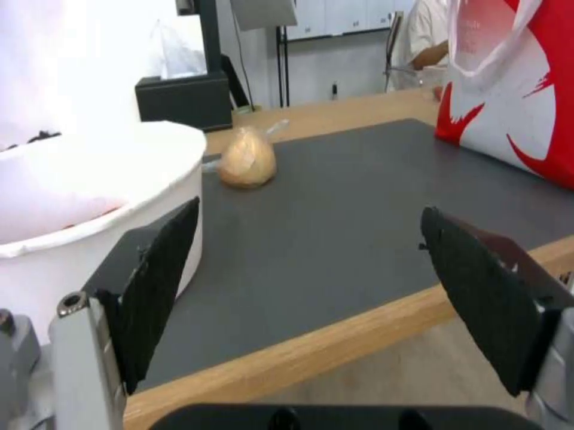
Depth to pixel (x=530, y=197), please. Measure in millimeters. Somewhere near 370 mm.
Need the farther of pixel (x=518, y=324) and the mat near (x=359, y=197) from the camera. The mat near (x=359, y=197) is more distant.
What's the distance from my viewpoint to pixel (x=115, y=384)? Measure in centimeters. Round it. Around 7 cm.
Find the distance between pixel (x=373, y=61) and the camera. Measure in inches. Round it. 137 in or so.
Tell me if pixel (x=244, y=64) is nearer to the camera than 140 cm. no
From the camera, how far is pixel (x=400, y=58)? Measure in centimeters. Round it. Approximately 224 cm.
